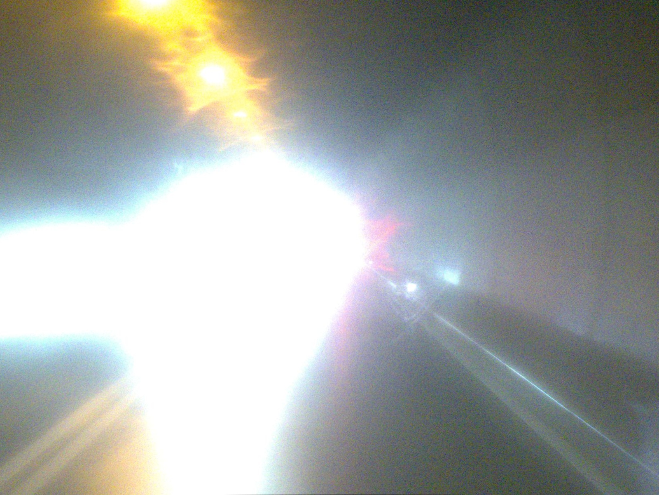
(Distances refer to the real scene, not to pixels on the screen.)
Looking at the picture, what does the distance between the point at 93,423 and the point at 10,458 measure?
2.66 m

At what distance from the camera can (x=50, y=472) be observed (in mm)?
8759

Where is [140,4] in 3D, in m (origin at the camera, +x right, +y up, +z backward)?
(-2.75, 3.50, -20.53)

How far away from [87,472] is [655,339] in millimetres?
6131

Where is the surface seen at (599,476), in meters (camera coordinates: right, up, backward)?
(1.70, -1.43, -8.84)

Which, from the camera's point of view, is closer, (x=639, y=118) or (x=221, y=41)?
(x=639, y=118)

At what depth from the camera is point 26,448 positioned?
9.24 metres

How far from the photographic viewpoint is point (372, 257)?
35666 millimetres

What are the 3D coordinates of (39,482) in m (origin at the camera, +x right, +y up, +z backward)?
(-1.70, -1.37, -8.33)

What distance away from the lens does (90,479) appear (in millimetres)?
8670

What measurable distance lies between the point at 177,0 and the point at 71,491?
13.1m

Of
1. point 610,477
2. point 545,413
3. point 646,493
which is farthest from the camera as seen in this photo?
point 545,413

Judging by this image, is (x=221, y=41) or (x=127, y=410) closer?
(x=127, y=410)

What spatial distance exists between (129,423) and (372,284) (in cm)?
2493

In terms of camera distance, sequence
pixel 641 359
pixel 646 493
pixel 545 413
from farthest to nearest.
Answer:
pixel 641 359 > pixel 545 413 > pixel 646 493

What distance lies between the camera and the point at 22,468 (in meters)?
8.92

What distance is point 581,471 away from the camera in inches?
348

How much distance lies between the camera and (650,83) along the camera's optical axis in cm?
1485

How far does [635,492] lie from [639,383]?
4825mm

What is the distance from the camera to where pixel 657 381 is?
1283 cm

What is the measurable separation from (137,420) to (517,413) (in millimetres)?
3197

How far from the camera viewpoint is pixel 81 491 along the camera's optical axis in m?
8.33

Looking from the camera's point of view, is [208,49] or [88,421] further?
[208,49]
